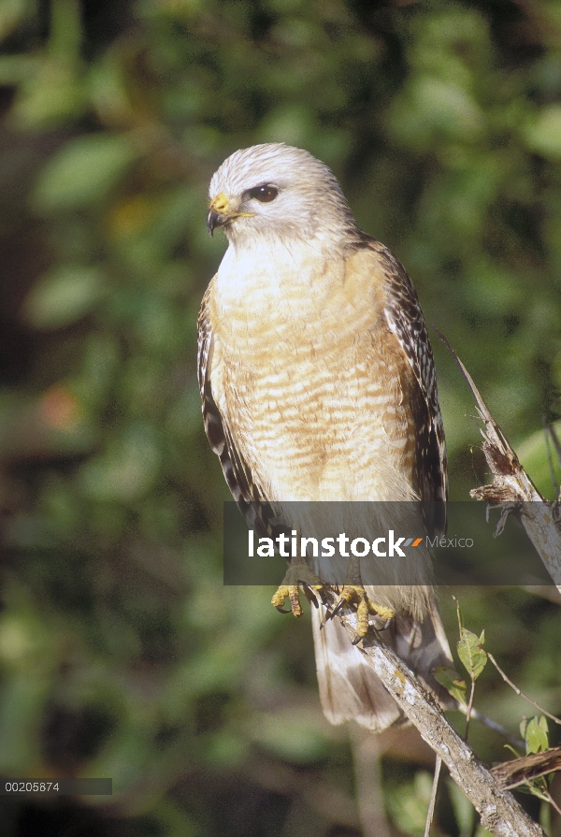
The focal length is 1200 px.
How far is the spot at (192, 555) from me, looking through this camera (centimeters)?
108.5 cm
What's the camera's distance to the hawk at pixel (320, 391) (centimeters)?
79.4 cm
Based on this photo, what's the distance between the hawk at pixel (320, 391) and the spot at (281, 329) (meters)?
0.050 m
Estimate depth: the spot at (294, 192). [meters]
0.802 m
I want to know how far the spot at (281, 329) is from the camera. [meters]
0.778 m
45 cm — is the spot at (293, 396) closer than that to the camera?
no
